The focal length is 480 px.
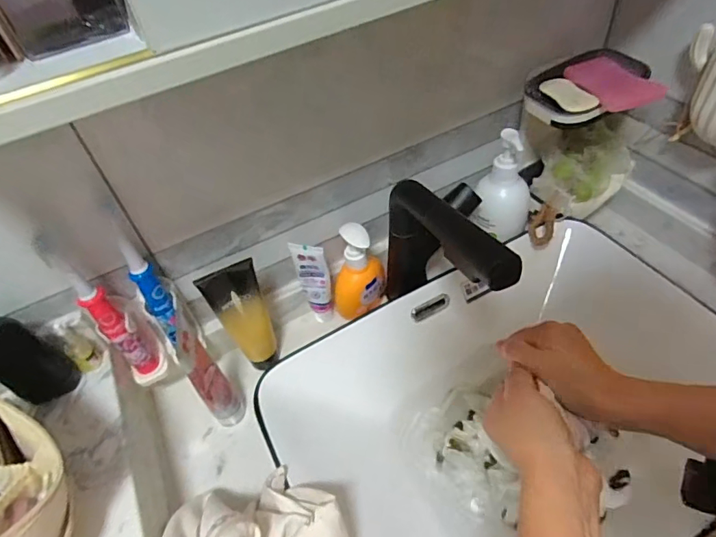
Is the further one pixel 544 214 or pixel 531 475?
pixel 544 214

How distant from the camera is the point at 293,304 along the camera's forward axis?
0.59 meters

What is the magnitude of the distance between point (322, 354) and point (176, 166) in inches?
9.48

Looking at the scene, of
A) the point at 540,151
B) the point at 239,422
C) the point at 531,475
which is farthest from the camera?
the point at 540,151

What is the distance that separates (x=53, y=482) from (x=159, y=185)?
0.792 ft

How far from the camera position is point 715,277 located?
0.57 meters

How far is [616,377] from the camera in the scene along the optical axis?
0.36 meters

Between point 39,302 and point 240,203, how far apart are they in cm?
20.3

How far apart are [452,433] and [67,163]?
0.45m

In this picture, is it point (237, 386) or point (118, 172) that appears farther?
point (237, 386)

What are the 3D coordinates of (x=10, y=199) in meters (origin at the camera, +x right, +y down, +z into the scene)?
(-0.268, -0.053, 0.367)

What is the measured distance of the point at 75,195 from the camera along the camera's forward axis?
15.39 inches

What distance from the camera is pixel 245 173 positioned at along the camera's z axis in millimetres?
463

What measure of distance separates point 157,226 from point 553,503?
393 mm

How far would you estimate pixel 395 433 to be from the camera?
1.735 ft

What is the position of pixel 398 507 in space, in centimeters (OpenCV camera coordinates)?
(4.1, 23.9, 47.5)

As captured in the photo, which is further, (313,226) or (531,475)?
(313,226)

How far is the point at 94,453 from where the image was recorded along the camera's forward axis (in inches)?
16.40

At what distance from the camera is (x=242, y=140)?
434 millimetres

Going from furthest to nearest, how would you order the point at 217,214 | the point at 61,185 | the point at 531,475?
the point at 217,214
the point at 61,185
the point at 531,475

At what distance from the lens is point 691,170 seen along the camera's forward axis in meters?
0.55

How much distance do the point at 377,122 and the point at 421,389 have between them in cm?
31.0

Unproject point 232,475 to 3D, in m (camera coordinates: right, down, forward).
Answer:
(-0.129, 0.213, 0.489)
